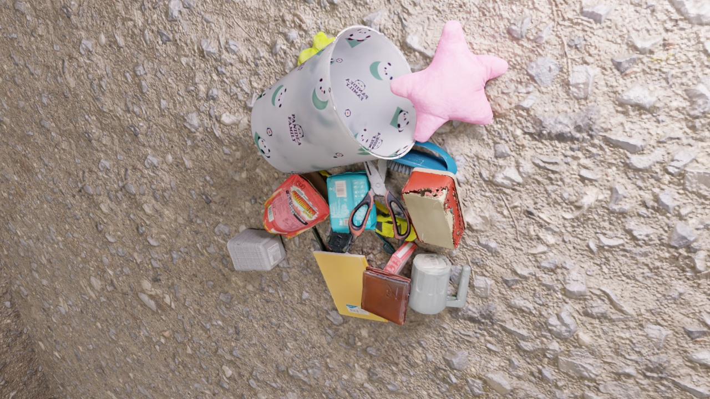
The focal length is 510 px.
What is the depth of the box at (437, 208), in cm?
94.7
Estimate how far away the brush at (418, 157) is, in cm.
96.3
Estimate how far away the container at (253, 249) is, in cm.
131.4
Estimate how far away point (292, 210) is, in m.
1.13
